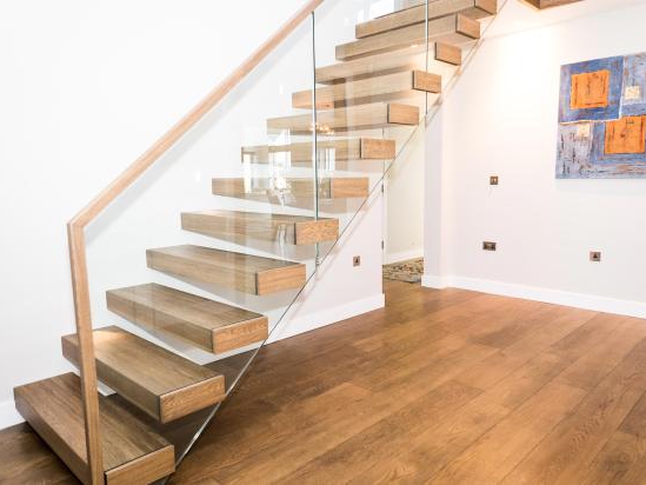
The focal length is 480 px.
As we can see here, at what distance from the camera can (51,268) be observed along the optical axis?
2566 millimetres

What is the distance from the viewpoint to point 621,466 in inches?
78.4

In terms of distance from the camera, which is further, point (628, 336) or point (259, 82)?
point (628, 336)

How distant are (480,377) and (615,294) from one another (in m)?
2.03

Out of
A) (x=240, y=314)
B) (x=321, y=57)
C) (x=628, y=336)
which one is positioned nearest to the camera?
(x=240, y=314)

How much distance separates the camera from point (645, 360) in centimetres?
308

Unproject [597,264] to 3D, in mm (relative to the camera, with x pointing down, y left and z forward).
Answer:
(193, -2431, 4192)

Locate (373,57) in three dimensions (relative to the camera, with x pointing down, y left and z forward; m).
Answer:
(-1.25, -0.34, 3.25)

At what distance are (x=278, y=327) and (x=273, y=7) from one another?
2.29m

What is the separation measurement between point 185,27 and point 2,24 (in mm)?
950

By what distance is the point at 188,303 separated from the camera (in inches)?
90.2

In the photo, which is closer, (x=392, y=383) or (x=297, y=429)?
(x=297, y=429)

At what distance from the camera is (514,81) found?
179 inches

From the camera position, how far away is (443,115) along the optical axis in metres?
4.96

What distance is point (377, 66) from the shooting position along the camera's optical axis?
3103mm

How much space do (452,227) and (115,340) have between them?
12.8 ft

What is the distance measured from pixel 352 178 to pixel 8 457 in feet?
7.10

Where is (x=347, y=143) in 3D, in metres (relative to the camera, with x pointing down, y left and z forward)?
(-0.58, -0.15, 2.82)

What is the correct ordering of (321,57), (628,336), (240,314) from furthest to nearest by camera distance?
(628,336)
(321,57)
(240,314)

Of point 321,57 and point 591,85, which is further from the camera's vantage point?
point 591,85

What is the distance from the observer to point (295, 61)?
8.35 ft

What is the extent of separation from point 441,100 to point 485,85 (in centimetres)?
45

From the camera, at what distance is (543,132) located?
4.41m
